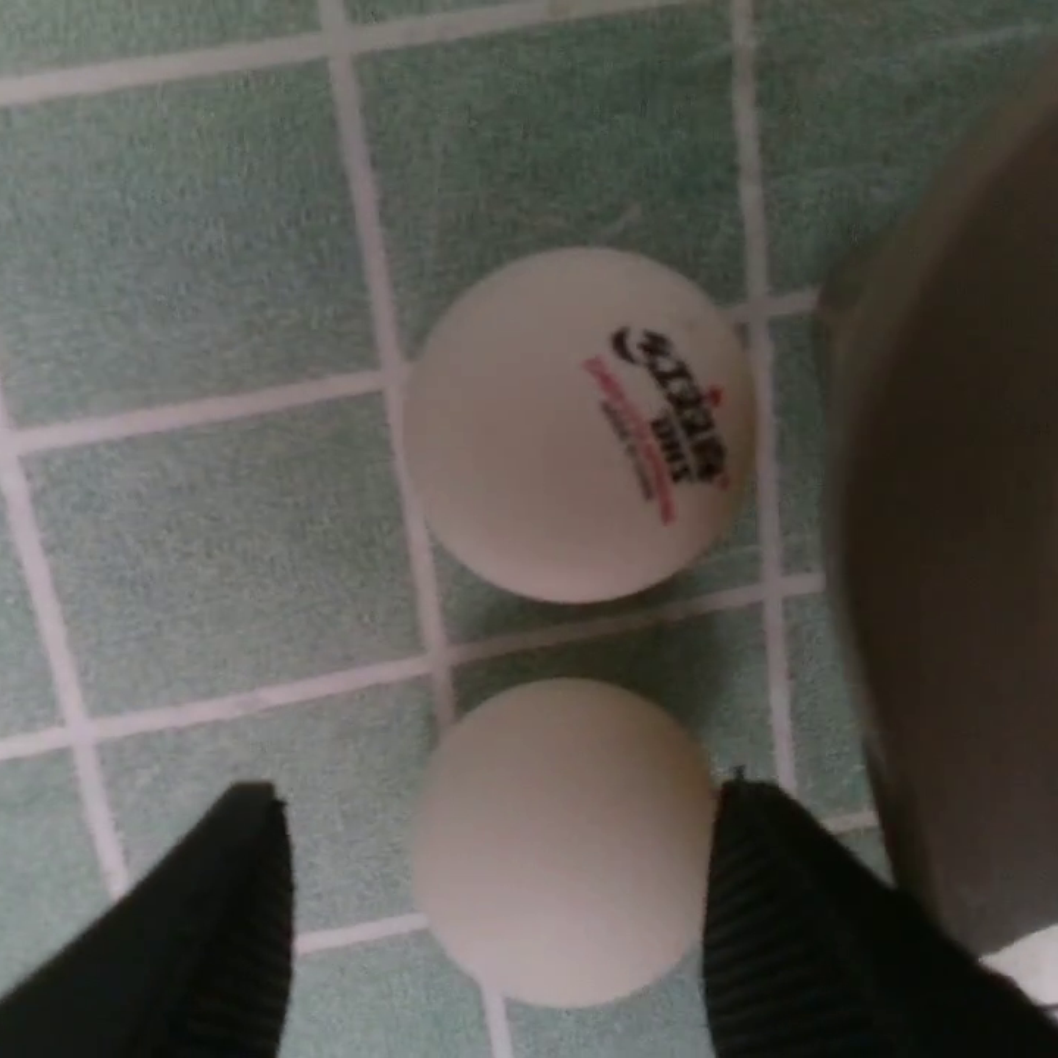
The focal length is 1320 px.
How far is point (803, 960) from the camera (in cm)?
9.3
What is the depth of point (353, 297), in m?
0.159
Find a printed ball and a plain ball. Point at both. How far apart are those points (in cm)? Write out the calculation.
Printed ball: at (581, 425), depth ≈ 13.1 cm
Plain ball: at (562, 839), depth ≈ 14.9 cm
Difference in the image plane ≈ 4.5 cm
Depth difference = 14.9 - 13.1 = 1.8 cm
Distance = √(difference in the image plane² + depth difference²) = √(4.5² + 1.8²) = 4.8 cm
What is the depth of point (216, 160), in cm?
15.1
